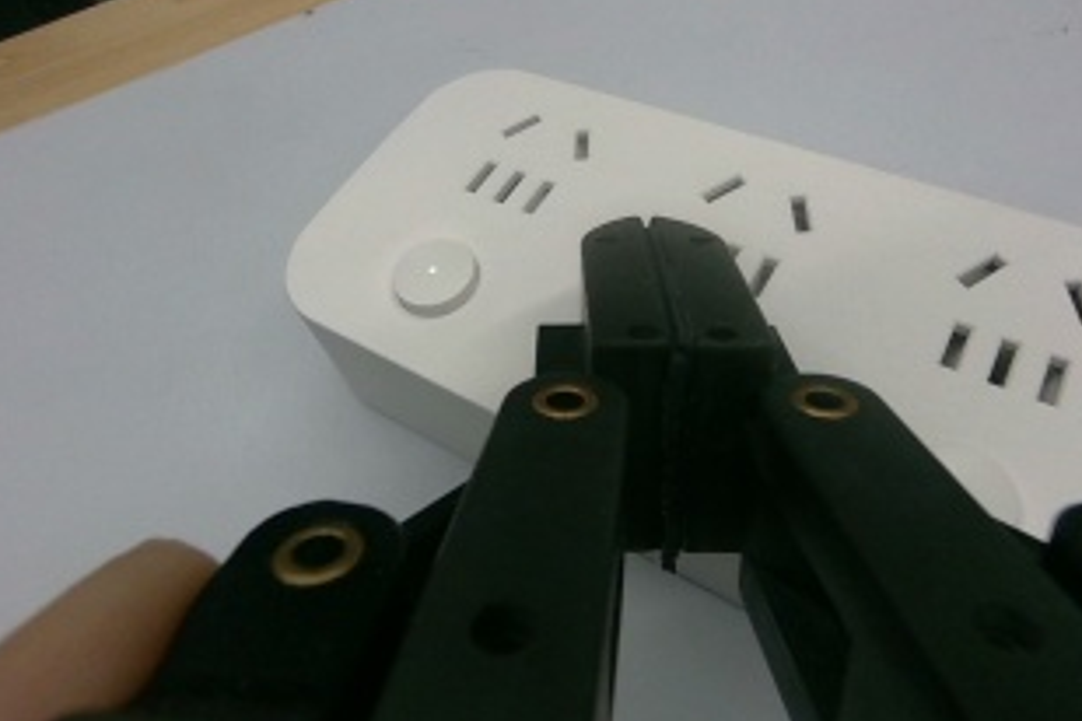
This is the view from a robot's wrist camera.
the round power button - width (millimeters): 15
